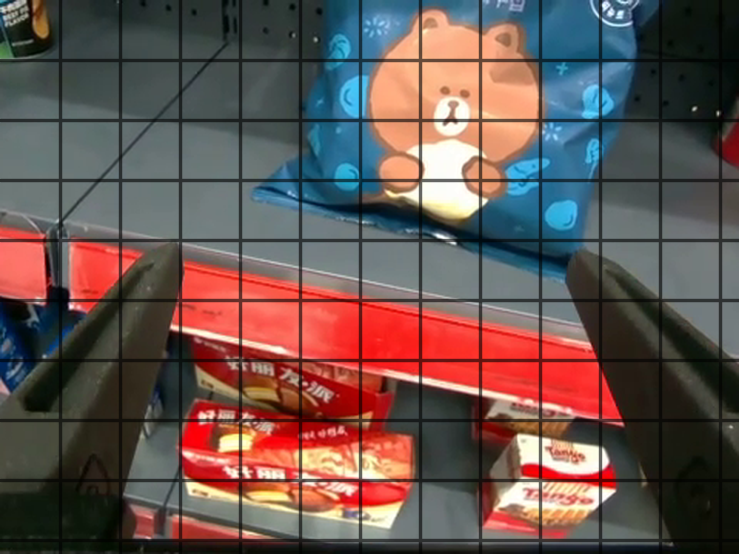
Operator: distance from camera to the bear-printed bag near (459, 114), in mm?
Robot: The depth is 262 millimeters.
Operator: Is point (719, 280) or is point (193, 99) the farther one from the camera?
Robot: point (193, 99)
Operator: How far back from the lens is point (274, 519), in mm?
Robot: It's roughly 572 millimeters from the lens.
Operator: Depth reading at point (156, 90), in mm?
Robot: Point (156, 90) sits about 387 millimeters away.
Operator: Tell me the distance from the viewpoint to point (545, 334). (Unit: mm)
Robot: Close to 275 millimeters.
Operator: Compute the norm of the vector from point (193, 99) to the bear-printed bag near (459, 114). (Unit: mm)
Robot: I'd say 225 millimeters.
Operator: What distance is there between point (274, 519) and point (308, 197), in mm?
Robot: Looks like 428 millimeters.
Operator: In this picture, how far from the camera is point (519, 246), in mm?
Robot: Estimated at 307 millimeters.
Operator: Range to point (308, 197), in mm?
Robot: Point (308, 197) sits about 299 millimeters away.
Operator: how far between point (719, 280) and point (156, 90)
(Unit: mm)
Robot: ~411 millimeters
